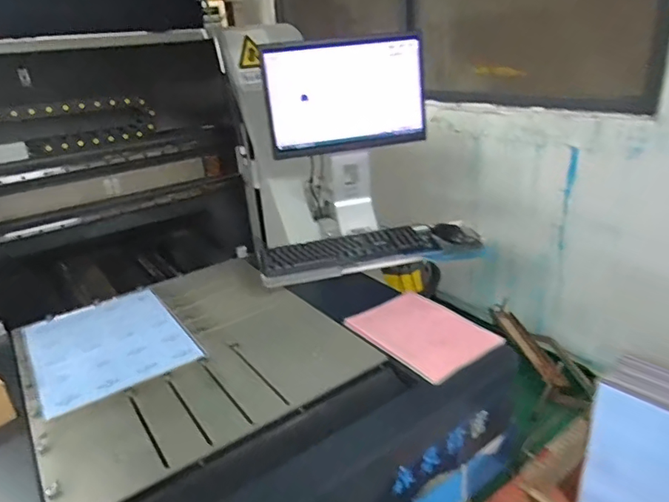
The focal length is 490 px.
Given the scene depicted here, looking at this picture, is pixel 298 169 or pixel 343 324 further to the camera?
pixel 298 169

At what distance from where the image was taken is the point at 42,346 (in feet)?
4.015

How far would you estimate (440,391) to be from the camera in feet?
3.371

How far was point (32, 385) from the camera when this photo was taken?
109.3cm

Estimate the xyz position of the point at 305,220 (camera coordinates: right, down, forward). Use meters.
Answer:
(-0.095, -0.100, 1.611)

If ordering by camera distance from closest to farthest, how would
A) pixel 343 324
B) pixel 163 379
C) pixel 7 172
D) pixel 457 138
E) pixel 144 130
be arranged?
pixel 163 379
pixel 343 324
pixel 7 172
pixel 144 130
pixel 457 138

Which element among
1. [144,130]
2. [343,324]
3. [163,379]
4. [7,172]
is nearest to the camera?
[163,379]

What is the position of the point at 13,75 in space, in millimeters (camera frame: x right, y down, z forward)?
(-1349, -739, 2108)

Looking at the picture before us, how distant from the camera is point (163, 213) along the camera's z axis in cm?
179.8

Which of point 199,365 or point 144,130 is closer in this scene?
point 199,365

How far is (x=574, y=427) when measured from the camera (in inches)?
38.83

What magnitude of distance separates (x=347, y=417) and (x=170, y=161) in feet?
3.967

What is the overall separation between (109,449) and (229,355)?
30.5 cm

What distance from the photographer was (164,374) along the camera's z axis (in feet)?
3.575

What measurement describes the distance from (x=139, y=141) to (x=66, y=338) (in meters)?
0.765

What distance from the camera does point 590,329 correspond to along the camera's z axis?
1.926m

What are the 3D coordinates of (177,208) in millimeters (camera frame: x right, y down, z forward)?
(-573, -155, 1815)

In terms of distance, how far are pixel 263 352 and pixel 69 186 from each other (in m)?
0.969

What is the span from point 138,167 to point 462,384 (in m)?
1.313

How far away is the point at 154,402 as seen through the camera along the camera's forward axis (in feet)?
3.245

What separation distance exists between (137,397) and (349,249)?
61.1 cm

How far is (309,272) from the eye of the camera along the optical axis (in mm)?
1245
